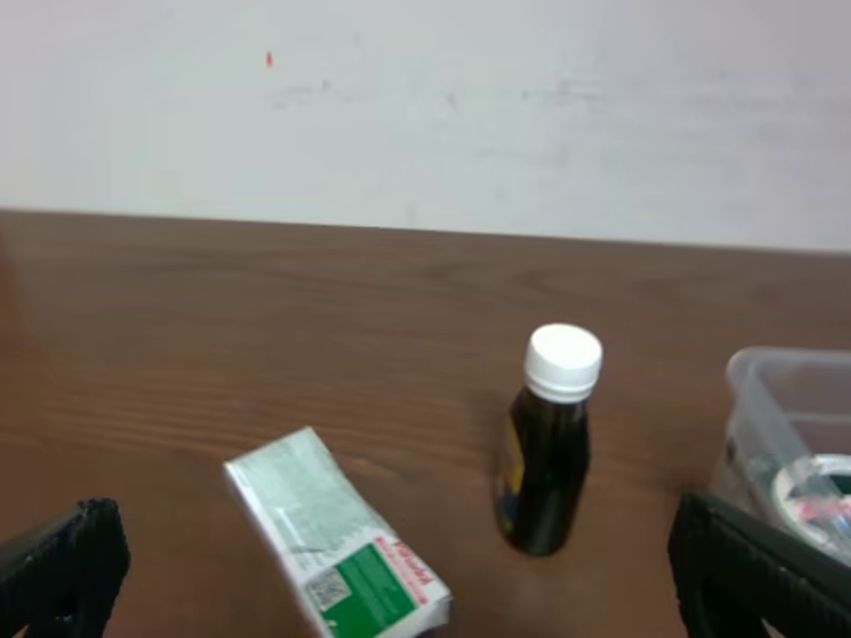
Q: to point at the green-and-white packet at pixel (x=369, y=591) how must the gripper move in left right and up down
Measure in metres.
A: Move 0.005 m to the left and 0.126 m down.
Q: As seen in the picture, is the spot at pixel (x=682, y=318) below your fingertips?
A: No.
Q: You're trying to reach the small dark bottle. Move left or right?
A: I'm going with right.
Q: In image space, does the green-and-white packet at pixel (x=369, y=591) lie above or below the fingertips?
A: In the image, the green-and-white packet at pixel (x=369, y=591) is below the fingertips.
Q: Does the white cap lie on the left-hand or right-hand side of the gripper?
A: My answer: right.
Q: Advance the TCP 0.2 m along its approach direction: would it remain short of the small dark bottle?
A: No
